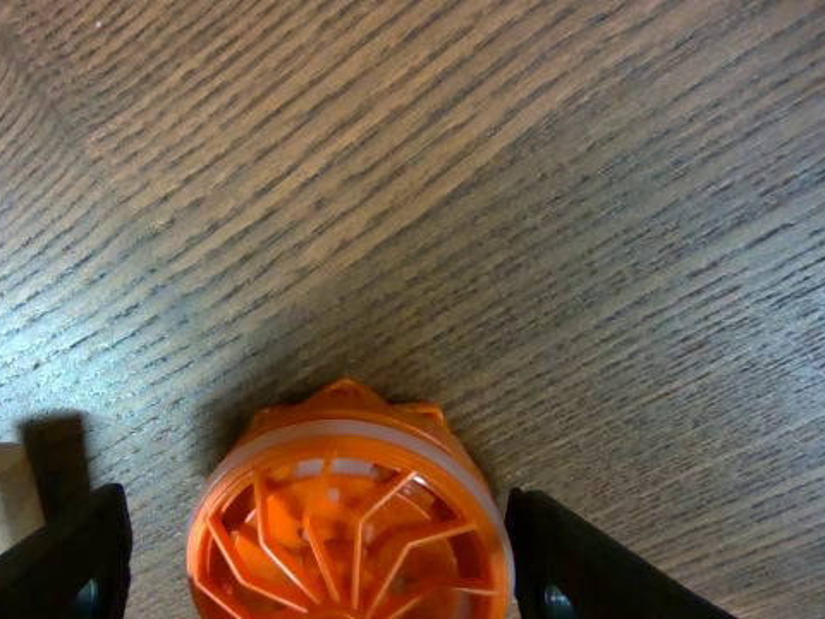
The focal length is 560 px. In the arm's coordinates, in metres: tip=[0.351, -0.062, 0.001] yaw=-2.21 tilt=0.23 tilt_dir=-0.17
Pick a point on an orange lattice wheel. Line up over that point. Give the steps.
Orange lattice wheel: pixel (349, 530)
Going straight down, the gripper lands at: (330, 512)
Gap right in the picture ≈ 0.004 m
Gap up in the picture ≈ 0.004 m
Picture right, in the arm's axes = (cos(yaw), sin(yaw)) = (cos(-2.21), sin(-2.21)) = (-0.597, -0.803)
Picture up, in the arm's axes = (-sin(yaw), cos(yaw)) = (0.803, -0.597)
Move = gap right * picture right + gap up * picture up = 0.004 * (-0.597, -0.803) + 0.004 * (0.803, -0.597) = (0.001, -0.006) m
Goal = tip + move = (0.351, -0.062) + (0.001, -0.006) = (0.352, -0.068) m
Length of the move = sqrt(0.001^2 + (-0.006)^2) = 0.006 m
Lined up before moving (within 0.02 m)? 0.006 < 0.02, so yes
